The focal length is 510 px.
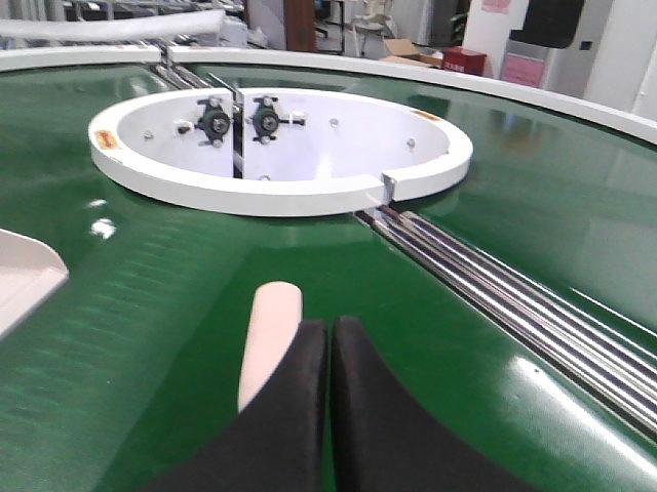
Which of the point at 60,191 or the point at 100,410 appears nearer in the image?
the point at 100,410

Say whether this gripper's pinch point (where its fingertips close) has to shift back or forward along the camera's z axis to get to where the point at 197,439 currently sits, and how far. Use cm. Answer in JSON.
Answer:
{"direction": "forward", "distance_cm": 22.7}

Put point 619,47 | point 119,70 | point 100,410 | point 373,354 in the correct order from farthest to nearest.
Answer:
point 619,47
point 119,70
point 100,410
point 373,354

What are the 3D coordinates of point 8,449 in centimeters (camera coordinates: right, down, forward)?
(-20.5, 14.2, 32.7)

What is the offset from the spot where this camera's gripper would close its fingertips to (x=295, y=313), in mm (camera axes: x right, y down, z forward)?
(-25, 34, 269)

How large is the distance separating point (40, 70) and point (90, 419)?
119.5 centimetres

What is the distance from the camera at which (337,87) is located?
144.4cm

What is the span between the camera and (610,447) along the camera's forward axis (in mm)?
368

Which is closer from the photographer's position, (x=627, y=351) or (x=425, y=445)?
(x=425, y=445)

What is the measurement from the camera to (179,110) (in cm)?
100.3

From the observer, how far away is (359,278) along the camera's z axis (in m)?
0.543

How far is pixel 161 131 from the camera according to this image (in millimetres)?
972

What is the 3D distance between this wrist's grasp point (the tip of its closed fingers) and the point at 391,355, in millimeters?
331

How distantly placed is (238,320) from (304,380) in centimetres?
38.7

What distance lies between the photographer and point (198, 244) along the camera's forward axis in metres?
0.576

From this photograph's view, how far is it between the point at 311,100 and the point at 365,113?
12.7cm

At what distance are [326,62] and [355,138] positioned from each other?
0.639m

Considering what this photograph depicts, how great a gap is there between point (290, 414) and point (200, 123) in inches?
40.51

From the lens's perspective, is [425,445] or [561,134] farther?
[561,134]

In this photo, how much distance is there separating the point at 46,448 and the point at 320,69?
59.54 inches

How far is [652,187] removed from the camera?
888 mm

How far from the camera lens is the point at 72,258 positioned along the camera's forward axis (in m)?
0.529

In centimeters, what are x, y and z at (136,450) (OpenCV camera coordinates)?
(-12.6, 14.5, 33.5)

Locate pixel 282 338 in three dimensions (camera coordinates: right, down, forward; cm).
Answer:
(-3.2, 7.9, 36.4)

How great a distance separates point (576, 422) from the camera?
0.387m

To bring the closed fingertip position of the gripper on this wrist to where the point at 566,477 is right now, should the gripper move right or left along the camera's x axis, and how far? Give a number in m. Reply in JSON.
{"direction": "right", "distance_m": 0.160}

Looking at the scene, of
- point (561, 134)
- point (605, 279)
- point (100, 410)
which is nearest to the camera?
point (100, 410)
